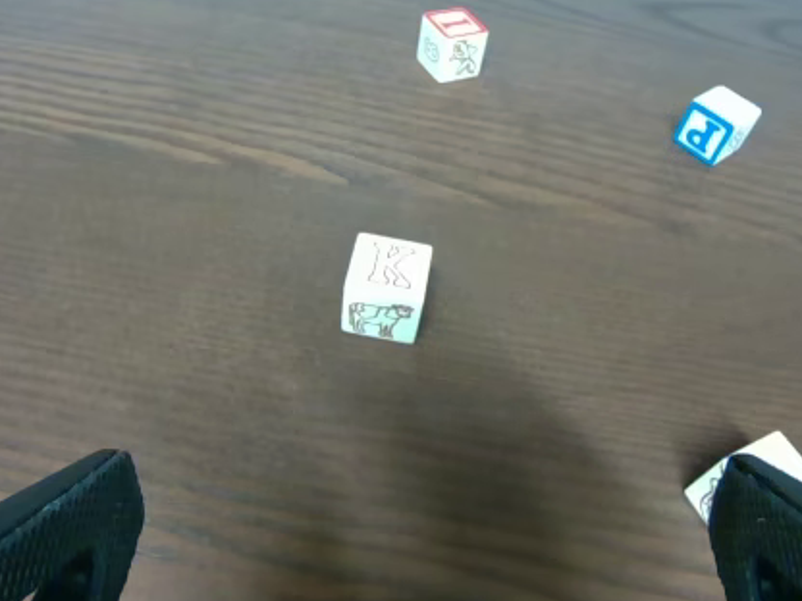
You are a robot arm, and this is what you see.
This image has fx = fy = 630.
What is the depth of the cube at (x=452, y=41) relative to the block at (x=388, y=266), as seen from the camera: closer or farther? farther
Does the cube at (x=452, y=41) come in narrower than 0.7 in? no
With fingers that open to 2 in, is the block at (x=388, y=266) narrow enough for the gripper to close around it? yes
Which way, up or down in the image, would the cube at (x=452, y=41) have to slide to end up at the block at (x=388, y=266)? down
